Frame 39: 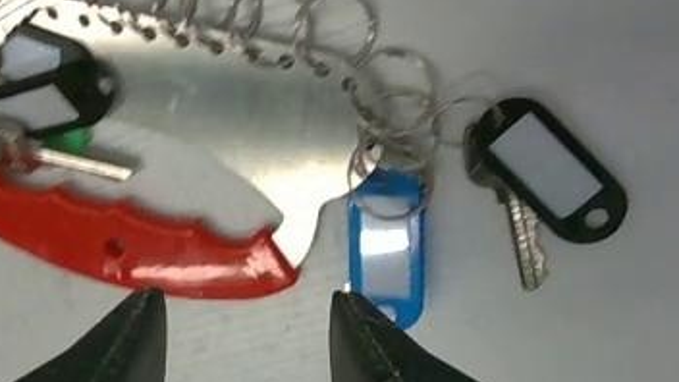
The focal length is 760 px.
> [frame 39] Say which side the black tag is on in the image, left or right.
Right
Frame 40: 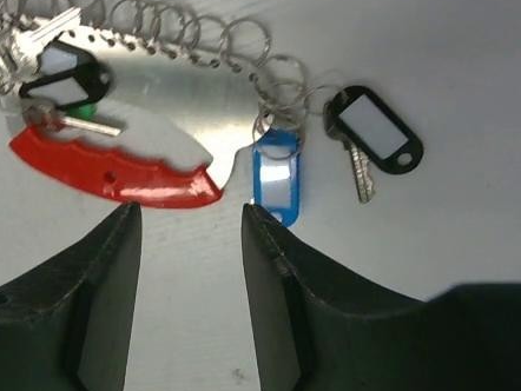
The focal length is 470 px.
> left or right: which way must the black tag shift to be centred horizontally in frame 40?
Left
